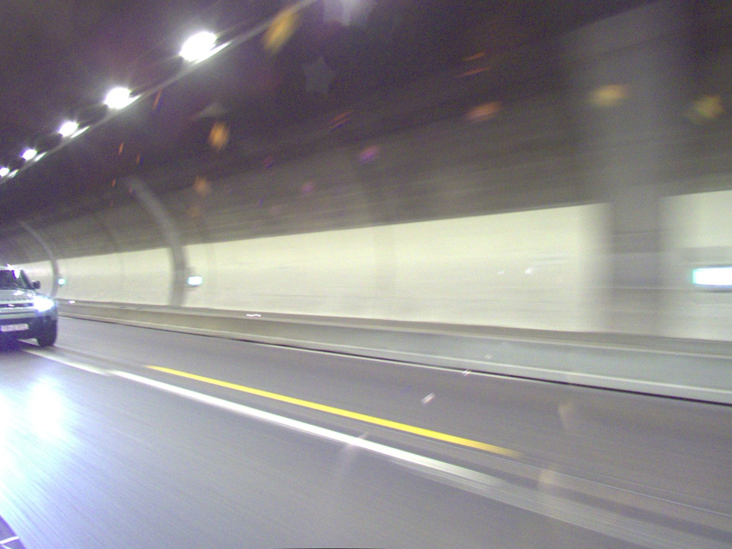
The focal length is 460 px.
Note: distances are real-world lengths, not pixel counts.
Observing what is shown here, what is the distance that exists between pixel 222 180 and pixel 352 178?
622cm

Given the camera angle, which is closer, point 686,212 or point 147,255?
point 686,212

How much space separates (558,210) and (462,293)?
10.8 ft

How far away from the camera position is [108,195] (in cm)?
2312

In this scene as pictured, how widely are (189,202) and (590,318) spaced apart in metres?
16.5

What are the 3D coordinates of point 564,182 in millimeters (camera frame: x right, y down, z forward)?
(4755, -2145, 11367)

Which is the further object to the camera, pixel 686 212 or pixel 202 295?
pixel 202 295

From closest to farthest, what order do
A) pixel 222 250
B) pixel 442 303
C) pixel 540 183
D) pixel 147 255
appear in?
pixel 540 183, pixel 442 303, pixel 222 250, pixel 147 255

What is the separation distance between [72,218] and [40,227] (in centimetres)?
703

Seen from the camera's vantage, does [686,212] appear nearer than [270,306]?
Yes

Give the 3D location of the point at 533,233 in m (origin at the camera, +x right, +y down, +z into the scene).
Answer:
(4.28, -1.02, 12.04)

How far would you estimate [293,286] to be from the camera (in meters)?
17.5

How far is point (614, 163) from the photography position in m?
10.6

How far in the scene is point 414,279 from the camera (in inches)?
560

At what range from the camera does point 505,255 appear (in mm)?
12543

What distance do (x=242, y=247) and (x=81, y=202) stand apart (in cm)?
1311

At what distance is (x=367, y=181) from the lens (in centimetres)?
1434

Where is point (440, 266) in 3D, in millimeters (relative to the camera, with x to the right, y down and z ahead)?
(2182, -219, 13704)

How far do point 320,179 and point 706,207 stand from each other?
10157mm

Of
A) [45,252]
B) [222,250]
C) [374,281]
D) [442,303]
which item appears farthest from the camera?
[45,252]

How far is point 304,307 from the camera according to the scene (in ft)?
55.1

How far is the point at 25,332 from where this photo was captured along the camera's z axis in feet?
37.3

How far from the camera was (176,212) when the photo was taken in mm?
21096
